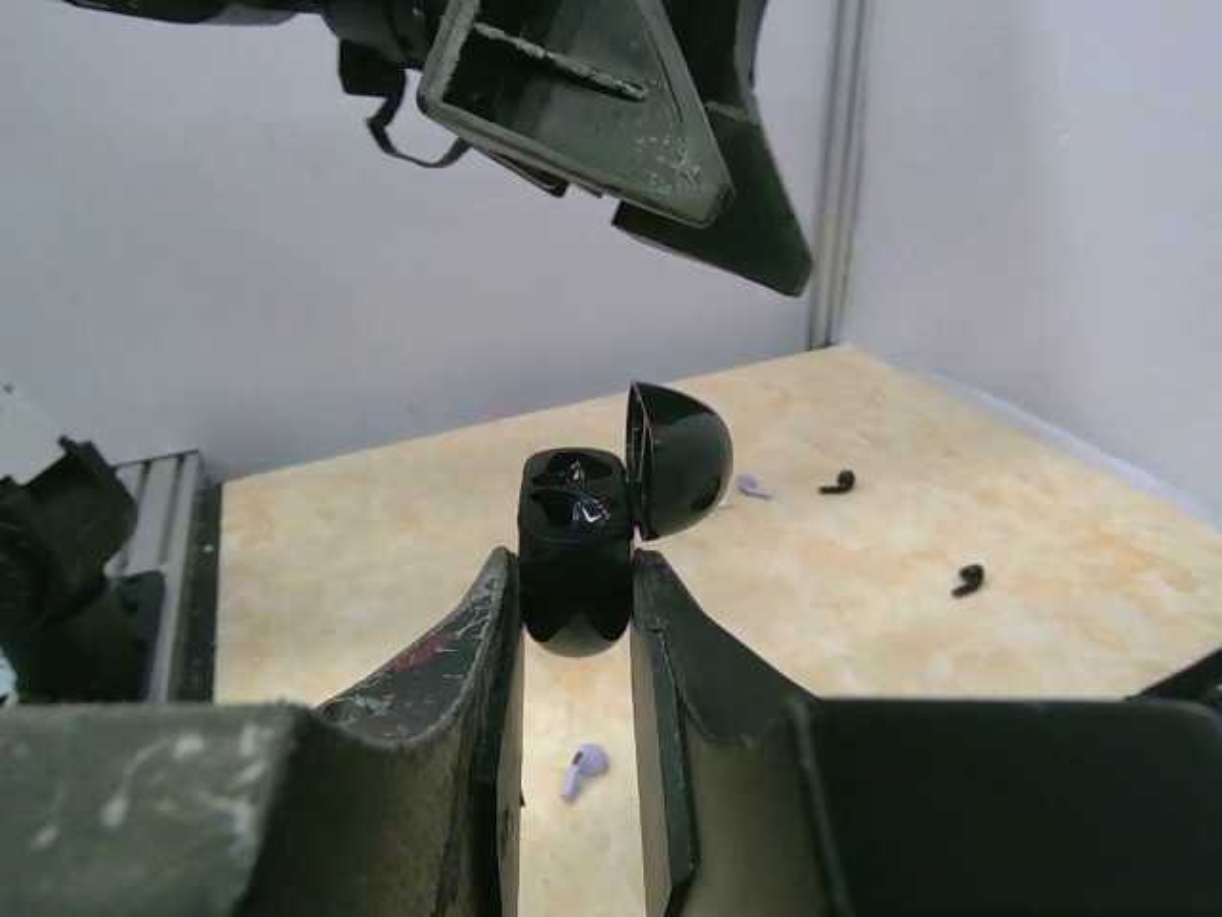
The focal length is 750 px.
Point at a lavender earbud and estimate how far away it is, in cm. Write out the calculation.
Pixel: (587, 770)
Opposite edges: (561, 791), (603, 749)
Apparent span = √((603 − 561)² + (791 − 749)²) = 59 px
Real span ≈ 3.1 cm
Distance = focal length × real span ÷ apparent span = 750 × 3.1 ÷ 59 = 39.4 cm
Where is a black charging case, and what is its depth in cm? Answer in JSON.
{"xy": [575, 554], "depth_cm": 12.4}
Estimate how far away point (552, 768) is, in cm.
40.1
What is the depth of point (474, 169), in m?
0.715
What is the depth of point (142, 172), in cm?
61.8
